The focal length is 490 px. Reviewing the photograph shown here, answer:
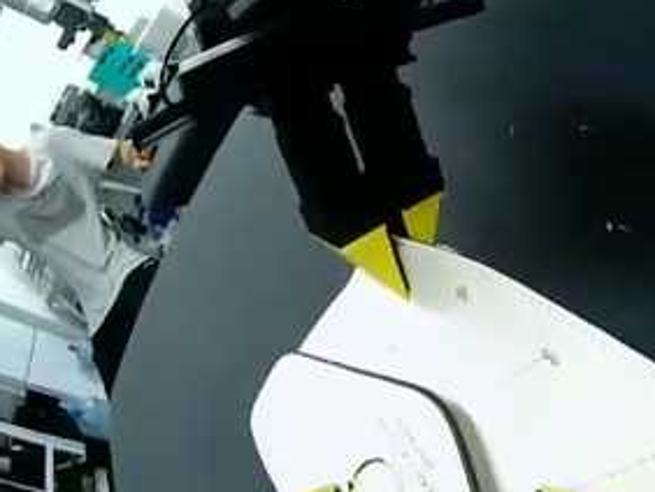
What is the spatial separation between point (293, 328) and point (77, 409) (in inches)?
150.30

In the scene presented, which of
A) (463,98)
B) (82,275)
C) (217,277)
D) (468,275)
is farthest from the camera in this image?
(82,275)

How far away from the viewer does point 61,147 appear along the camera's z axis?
1364 millimetres

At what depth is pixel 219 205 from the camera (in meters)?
0.559

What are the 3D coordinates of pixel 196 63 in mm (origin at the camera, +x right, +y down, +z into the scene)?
(-41, -54, 136)

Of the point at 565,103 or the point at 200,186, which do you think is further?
the point at 200,186

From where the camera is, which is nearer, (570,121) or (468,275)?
(468,275)

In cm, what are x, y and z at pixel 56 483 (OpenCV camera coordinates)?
(-223.6, 169.0, 311.2)

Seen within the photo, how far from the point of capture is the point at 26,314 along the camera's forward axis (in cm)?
402.5

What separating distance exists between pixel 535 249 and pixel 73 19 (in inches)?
52.29

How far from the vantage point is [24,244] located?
1.413 metres

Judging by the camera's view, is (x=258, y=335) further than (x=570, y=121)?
Yes

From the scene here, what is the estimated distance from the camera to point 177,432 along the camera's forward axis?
0.428m

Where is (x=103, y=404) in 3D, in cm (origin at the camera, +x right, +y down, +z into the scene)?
(-177.9, 111.9, 337.4)

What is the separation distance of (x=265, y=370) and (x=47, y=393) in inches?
159.38

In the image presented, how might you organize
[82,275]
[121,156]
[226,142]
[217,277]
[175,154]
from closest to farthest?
[217,277]
[226,142]
[175,154]
[121,156]
[82,275]

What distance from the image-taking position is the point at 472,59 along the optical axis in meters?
0.285

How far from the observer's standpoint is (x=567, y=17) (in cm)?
23.4

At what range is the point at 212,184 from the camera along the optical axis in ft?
2.030

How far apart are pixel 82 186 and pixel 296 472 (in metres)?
1.477

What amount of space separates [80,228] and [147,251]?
0.812 ft

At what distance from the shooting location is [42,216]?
138.4 cm

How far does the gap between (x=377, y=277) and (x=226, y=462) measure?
0.228 metres
